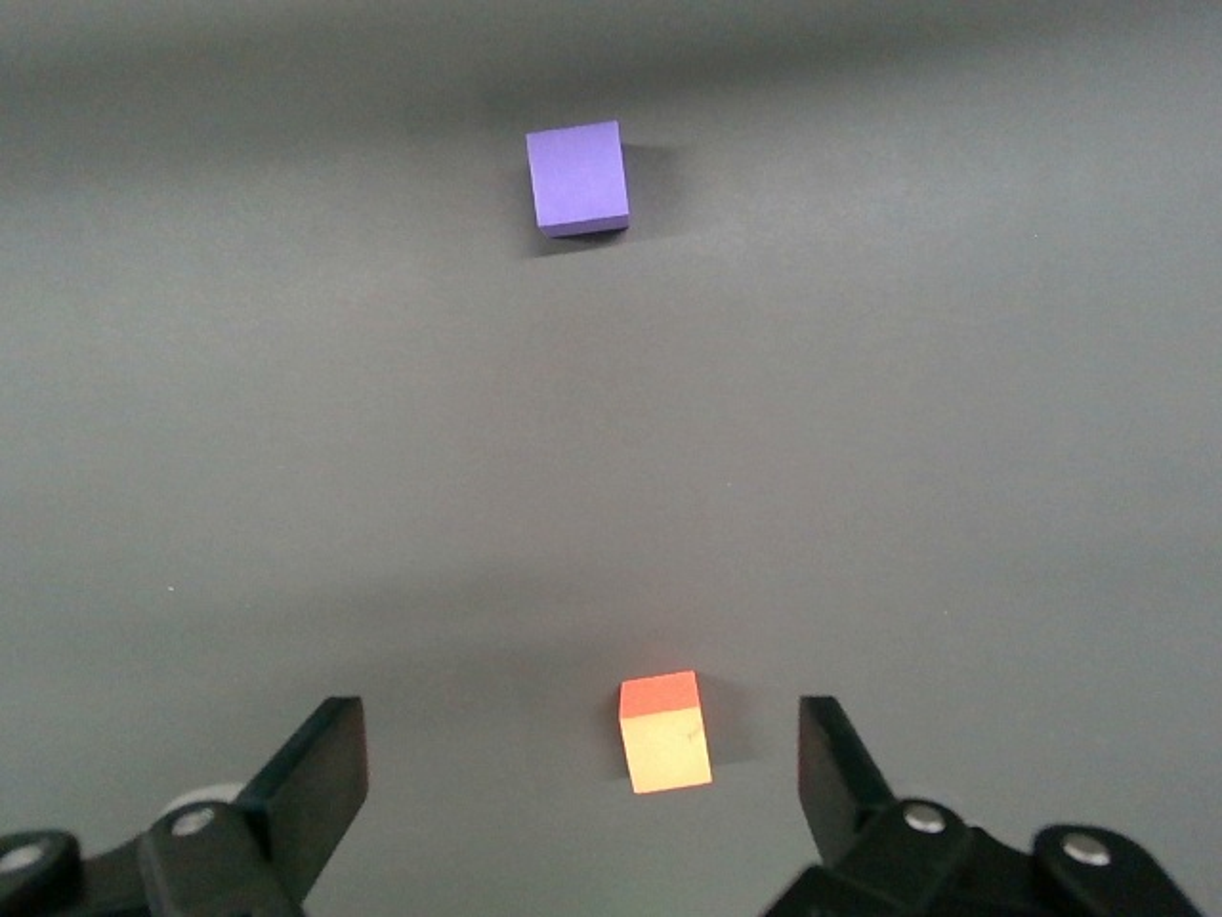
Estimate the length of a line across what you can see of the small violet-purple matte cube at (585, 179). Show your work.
Physical size ≈ 5.9 cm
Opposite edges: (534, 186), (623, 174)
Size in pixels = sqrt((623 - 534)^2 + (186 - 174)^2) = 90 px
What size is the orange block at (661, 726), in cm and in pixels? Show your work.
Physical size ≈ 8.3 cm
Opposite edges: (654, 676), (671, 787)
Size in pixels = sqrt((671 - 654)^2 + (787 - 676)^2) = 112 px
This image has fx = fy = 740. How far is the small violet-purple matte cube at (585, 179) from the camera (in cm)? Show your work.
Distance from the camera = focal length * physical size / size in pixels = 740 * 5.9 / 90 = 48.5 cm
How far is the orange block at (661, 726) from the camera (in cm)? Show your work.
Distance from the camera = focal length * physical size / size in pixels = 740 * 8.3 / 112 = 54.8 cm
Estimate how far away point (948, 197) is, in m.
0.53
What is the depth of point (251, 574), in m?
0.60
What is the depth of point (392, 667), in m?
0.61
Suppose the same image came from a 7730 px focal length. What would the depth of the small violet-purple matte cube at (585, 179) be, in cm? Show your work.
Distance from the camera = focal length * physical size / size in pixels = 7730 * 5.9 / 90 = 506.7 cm
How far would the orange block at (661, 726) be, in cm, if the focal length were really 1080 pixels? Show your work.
Distance from the camera = focal length * physical size / size in pixels = 1080 * 8.3 / 112 = 80.0 cm
